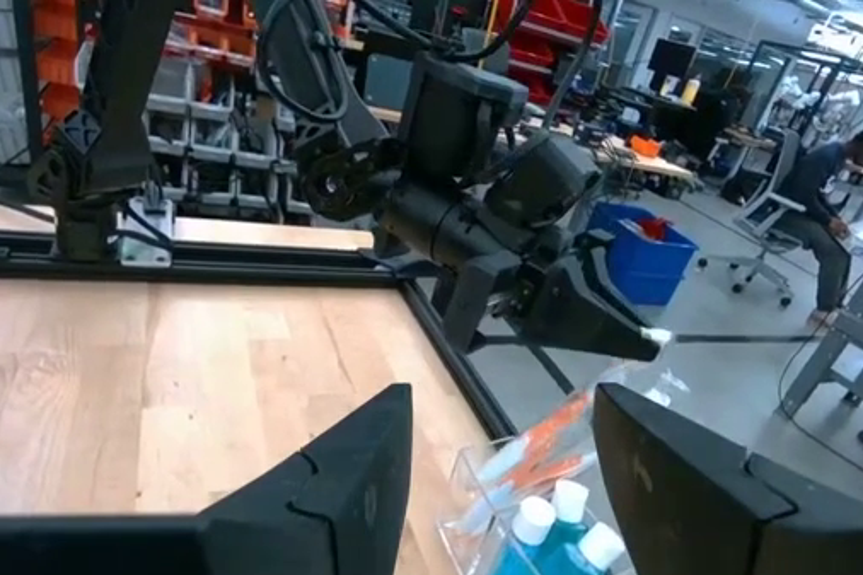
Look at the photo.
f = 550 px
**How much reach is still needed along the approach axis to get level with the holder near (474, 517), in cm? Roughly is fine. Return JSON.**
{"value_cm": 22}

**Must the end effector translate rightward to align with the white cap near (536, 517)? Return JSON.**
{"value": true}

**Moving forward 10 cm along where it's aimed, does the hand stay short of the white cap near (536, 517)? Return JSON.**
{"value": true}

